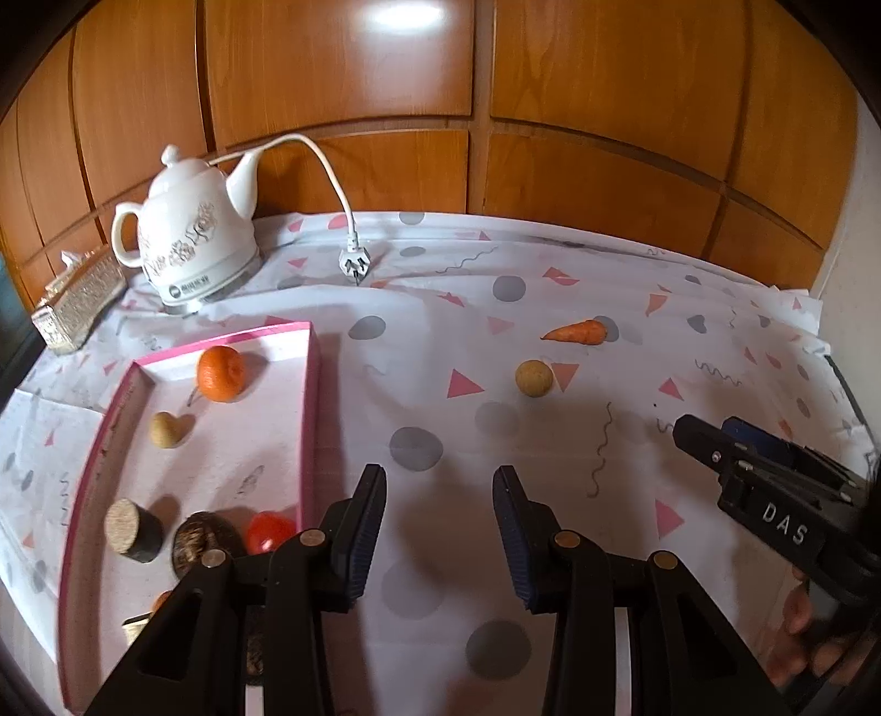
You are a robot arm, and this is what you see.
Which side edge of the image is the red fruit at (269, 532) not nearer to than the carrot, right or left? right
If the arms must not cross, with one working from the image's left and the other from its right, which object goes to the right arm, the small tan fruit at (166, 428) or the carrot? the carrot
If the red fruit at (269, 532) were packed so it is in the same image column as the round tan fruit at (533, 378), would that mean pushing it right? yes
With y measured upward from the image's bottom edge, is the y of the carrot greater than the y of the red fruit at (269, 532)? yes
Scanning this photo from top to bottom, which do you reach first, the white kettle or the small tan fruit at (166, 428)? the white kettle
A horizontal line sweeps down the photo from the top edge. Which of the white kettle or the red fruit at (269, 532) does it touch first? the white kettle
